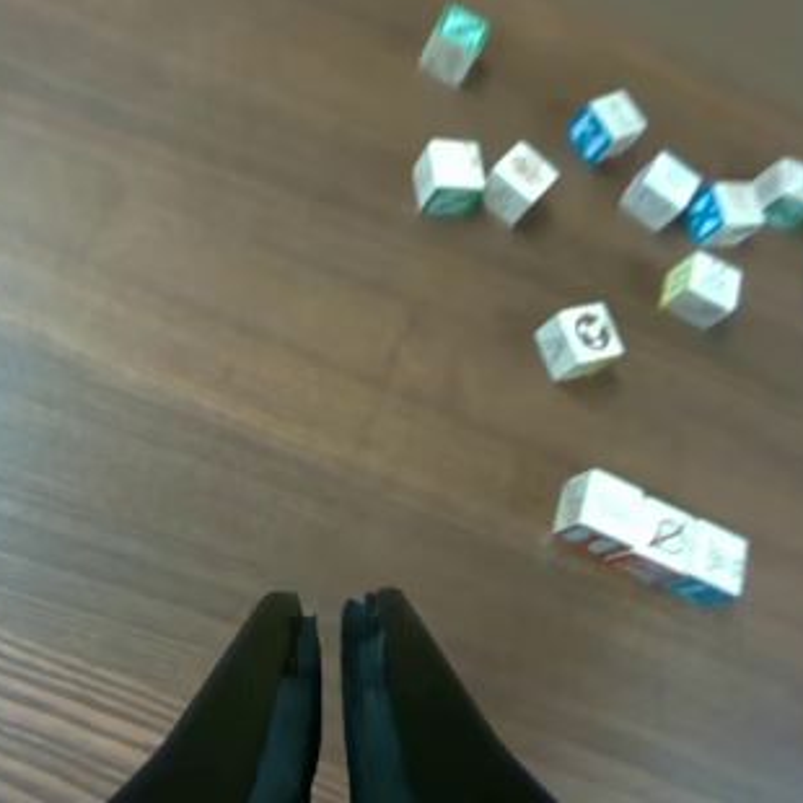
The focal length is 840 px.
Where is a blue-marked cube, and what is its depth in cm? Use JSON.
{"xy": [607, 128], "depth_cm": 50.8}
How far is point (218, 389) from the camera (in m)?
0.41
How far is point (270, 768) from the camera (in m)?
0.07
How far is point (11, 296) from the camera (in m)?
0.40
